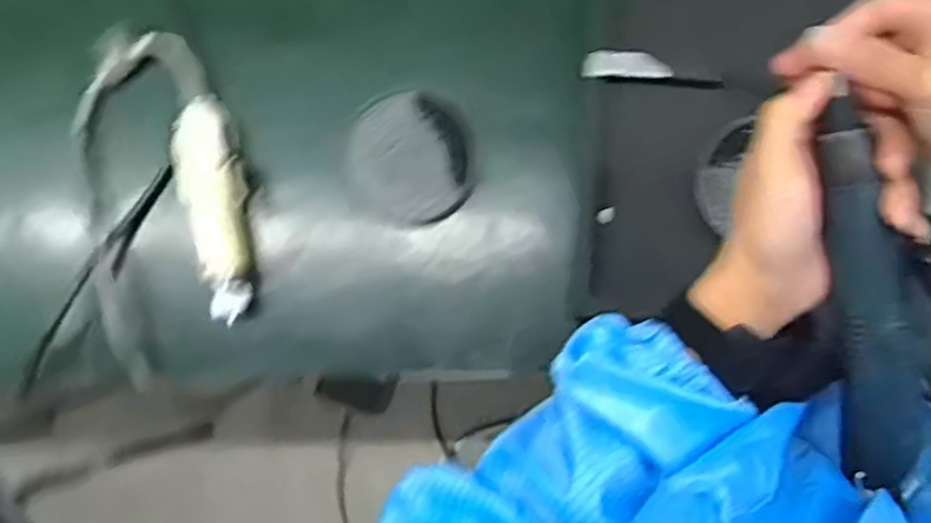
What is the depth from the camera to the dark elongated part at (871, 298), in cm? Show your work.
Edges: (853, 101), (886, 491)
Actual span across the line of sight ~ 18.9 cm
Span in the image = sqrt((886 - 853)**2 + (491 - 101)**2) = 391 px
Focal length ~ 800 px
Depth = focal length * actual span / span in the image = 800 * 18.9 / 391 = 38.7 cm
